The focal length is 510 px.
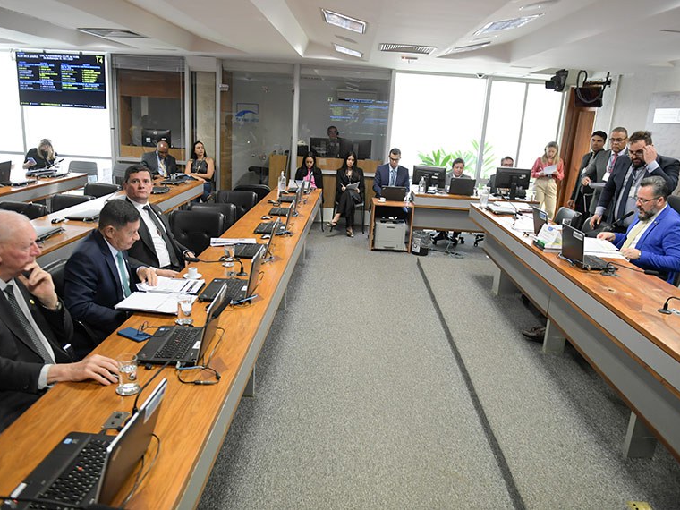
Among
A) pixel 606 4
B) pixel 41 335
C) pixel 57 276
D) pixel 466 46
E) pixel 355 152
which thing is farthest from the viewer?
pixel 355 152

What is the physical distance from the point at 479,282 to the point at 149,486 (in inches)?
194

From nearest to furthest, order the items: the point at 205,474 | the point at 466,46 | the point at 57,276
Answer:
the point at 205,474 < the point at 57,276 < the point at 466,46

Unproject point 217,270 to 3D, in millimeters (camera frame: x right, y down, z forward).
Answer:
(-795, 102, 3303)

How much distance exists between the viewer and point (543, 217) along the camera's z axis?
451 cm

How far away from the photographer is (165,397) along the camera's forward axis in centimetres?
186

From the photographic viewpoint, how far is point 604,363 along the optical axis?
3.12 meters

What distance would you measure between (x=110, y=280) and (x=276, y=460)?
130 centimetres

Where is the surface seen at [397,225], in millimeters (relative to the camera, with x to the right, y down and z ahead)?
(799, -414, 7008)

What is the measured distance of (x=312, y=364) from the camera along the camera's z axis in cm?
371

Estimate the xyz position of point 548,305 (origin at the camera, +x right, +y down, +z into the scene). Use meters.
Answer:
(1.67, 0.40, 4.04)

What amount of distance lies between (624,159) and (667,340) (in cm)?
324

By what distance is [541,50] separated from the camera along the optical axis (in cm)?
596

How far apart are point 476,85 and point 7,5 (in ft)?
22.8

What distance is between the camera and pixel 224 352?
2249 mm

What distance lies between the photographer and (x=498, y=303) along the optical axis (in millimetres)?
5179

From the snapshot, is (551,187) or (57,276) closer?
(57,276)

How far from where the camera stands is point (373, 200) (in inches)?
283

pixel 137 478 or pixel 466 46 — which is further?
pixel 466 46

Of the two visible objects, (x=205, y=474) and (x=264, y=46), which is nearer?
(x=205, y=474)

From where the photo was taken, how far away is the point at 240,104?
8.83m

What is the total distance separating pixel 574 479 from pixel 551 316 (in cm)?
156

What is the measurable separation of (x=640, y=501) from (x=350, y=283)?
3.53 m
